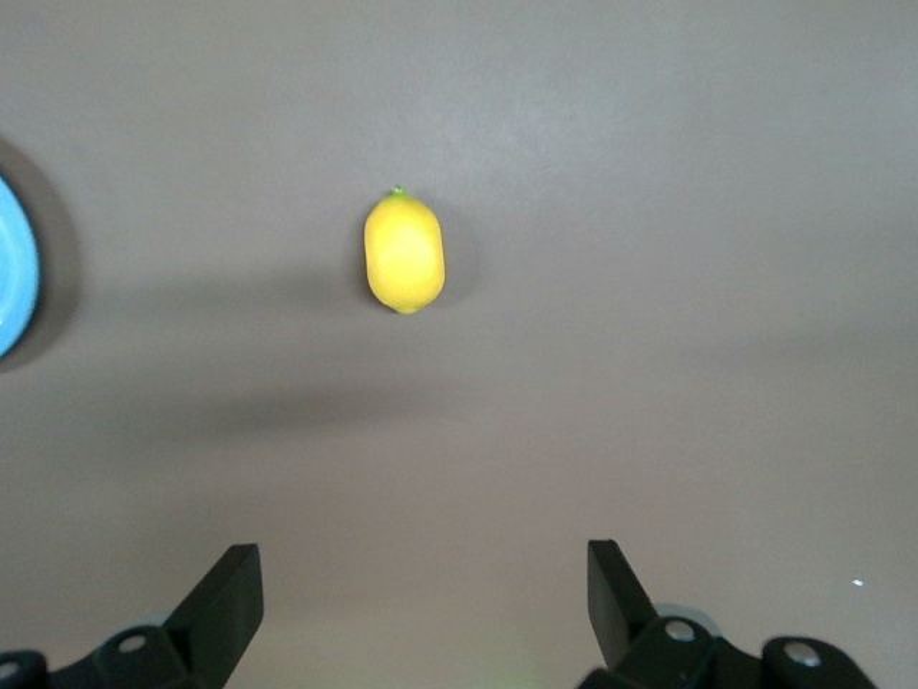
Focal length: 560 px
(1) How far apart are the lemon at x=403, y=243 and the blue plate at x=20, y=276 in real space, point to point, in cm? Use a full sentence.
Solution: The lemon at x=403, y=243 and the blue plate at x=20, y=276 are 28.4 cm apart.
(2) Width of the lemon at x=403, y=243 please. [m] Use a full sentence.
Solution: The true width of the lemon at x=403, y=243 is 0.054 m.
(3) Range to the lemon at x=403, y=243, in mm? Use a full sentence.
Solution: The lemon at x=403, y=243 appears at a camera distance of 389 mm.
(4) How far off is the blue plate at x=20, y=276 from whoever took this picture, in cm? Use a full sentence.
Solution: In camera coordinates, the blue plate at x=20, y=276 has a depth of 40.3 cm.
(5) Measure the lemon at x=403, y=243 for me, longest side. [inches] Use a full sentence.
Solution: Based on the photo, the length of the lemon at x=403, y=243 is estimated at 3.7 in.
